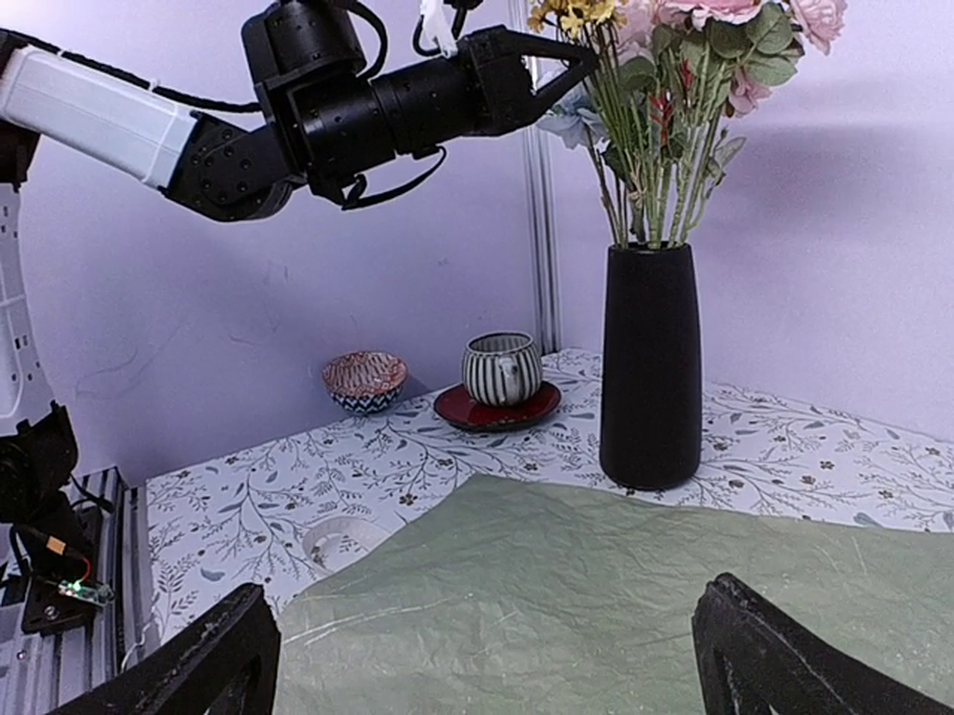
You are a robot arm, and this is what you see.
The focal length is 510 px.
To place a cup beside the striped cup near column 501, row 361 on the side away from the black vase near column 650, row 428, should it go right or left of the striped cup near column 501, row 361 in the image?
left
Which way, right or left, should the black vase near column 650, row 428 be pushed, as seen from the camera, to bring it to the middle of the picture?
left
